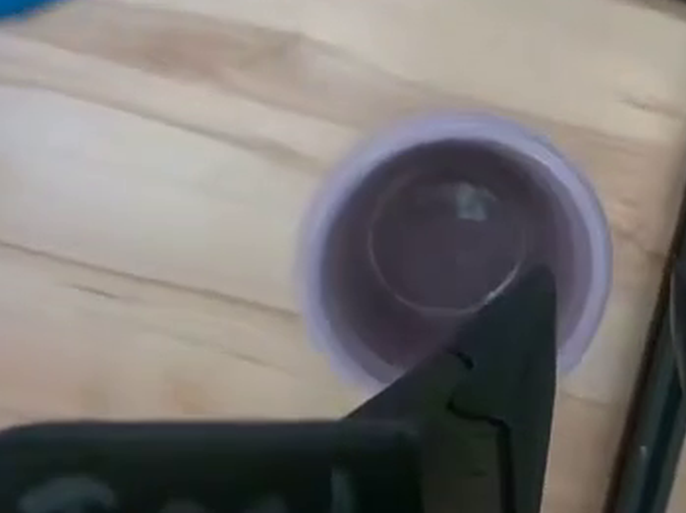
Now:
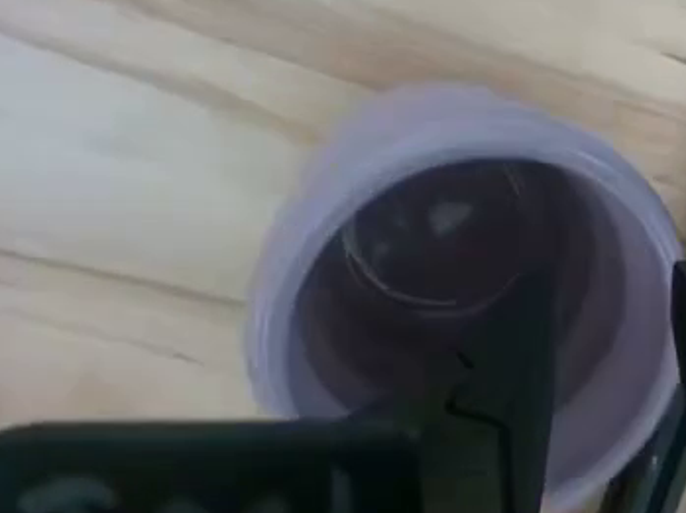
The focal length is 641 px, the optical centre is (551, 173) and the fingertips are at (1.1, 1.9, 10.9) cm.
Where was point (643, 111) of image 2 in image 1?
[613, 148]
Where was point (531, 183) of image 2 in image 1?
[520, 204]
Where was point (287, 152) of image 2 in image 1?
[334, 191]
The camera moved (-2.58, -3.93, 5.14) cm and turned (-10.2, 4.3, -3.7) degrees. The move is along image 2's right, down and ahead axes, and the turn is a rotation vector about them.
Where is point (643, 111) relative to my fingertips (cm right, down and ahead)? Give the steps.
In image 1: (613, 148)
Lens distortion: small
Corrected for the turn = (613, 148) rotated by (10.2, -4.3, 3.7) degrees = (571, 35)
Disparity in y = 35 - 111 = -76 px
Pixels from centre = 35 - 173 = -138 px
Depth = (focal length × move down - pixels from centre × move ahead) / disparity = (641 × (-3.93) - (-138) × 5.14) / (-76) = (-2519.13 - (-709.32)) / (-76) = -1809.81 / (-76) = 23.8 cm
Right of the camera = (x - centre x) × depth / focal length = (643 - 551) × 23.8 / 641 = 3.4 cm
Down from the camera = (y - centre y) × depth / focal length = (111 - 173) × 23.8 / 641 = -2.3 cm
From the fingertips = (right, down, depth) - fingertips = (3.4, -2.3, 23.8) - (1.1, 1.9, 10.9) = (2.3, -4.2, 12.9) cm
Between the fingers? no
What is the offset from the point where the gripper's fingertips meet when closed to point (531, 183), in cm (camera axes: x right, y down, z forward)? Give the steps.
In image 1: (520, 204)
Lens distortion: small
Corrected for the turn = (520, 204) rotated by (10.2, -4.3, 3.7) degrees = (473, 86)
Disparity in y = 86 - 183 = -97 px
Pixels from centre = 86 - 173 = -87 px
Depth = (focal length × move down - pixels from centre × move ahead) / disparity = (641 × (-3.93) - (-87) × 5.14) / (-97) = (-2519.13 - (-447.18)) / (-97) = -2071.95 / (-97) = 21.4 cm
Right of the camera = (x - centre x) × depth / focal length = (531 - 551) × 21.4 / 641 = -0.7 cm
Down from the camera = (y - centre y) × depth / focal length = (183 - 173) × 21.4 / 641 = 0.3 cm
From the fingertips = (right, down, depth) - fingertips = (-0.7, 0.3, 21.4) - (1.1, 1.9, 10.9) = (-1.8, -1.6, 10.5) cm
Between the fingers? no
